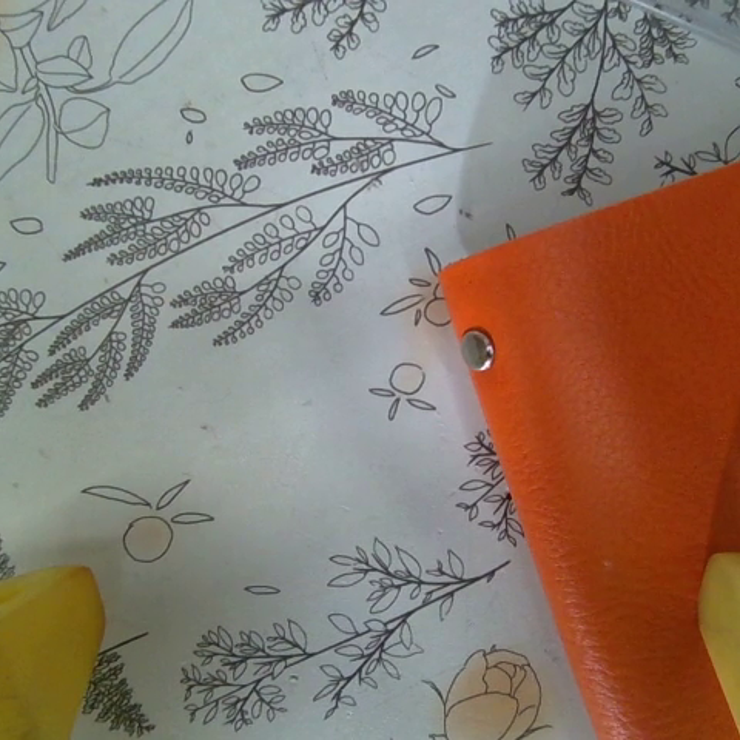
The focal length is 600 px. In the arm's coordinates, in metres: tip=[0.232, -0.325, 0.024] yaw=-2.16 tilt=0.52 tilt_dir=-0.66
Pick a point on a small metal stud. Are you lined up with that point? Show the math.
Small metal stud: at (477, 343)
Where the gripper would land: (396, 574)
Error right in the image ~ 0.013 m
Error up in the image ~ 0.038 m
Image right, in the arm's axes = (cos(yaw), sin(yaw)) = (cos(-2.16), sin(-2.16)) = (-0.556, -0.831)
Image up, in the arm's axes = (-sin(yaw), cos(yaw)) = (0.831, -0.556)
Move = error right * image right + error up * image up = 0.013 * (-0.556, -0.831) + 0.038 * (0.831, -0.556) = (0.024, -0.032) m
New position = tip + move = (0.232, -0.325) + (0.024, -0.032) = (0.256, -0.357) m
Length of the move = sqrt(0.024**2 + (-0.032)**2) = 0.040 m
Lined up (within 0.02 m)? 0.040 >= 0.02, so no
